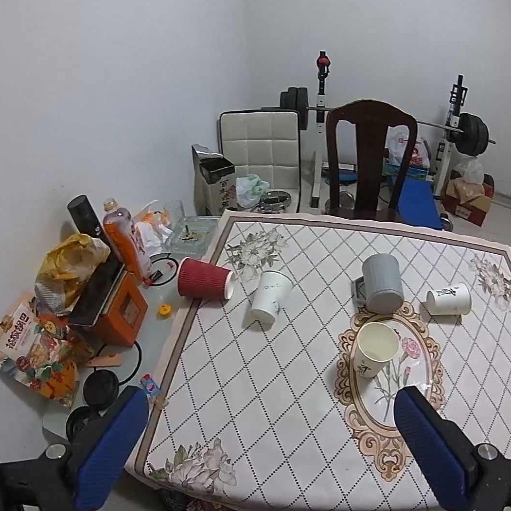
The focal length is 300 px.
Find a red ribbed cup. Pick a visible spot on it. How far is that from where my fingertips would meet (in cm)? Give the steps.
Where the fingertips would meet: at (267, 378), depth ≈ 13.1 cm
Red ribbed cup: at (206, 281), depth ≈ 59.4 cm
Ahead = object depth - fingertip depth = 59.4 - 13.1 = 46.3 cm
Right of the fingertips ≈ -12.5 cm
Down from the fingertips ≈ -7.4 cm
Distance = sqrt(ahead^2 + right^2 + down^2) = sqrt(46.3^2 + (-12.5)^2 + (-7.4)^2) = 48.5 cm
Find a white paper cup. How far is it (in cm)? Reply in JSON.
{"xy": [376, 340], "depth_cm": 46.2}
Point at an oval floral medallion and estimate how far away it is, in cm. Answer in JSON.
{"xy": [368, 399], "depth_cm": 48.0}
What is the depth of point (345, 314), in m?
0.595
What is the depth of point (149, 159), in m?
0.816
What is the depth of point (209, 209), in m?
1.258
